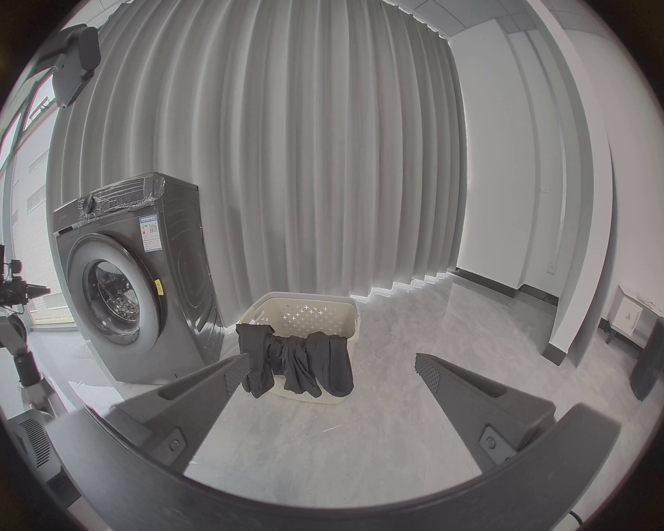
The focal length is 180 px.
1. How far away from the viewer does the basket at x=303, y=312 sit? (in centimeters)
approx. 73.4 centimeters
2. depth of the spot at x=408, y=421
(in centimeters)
approx. 48.6 centimeters
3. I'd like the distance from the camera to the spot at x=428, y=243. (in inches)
approx. 58.0 inches
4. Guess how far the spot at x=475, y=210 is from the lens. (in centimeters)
approx. 149.8 centimeters
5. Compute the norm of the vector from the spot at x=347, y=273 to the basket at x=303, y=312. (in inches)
approx. 22.5 inches
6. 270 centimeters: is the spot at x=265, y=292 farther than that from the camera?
no
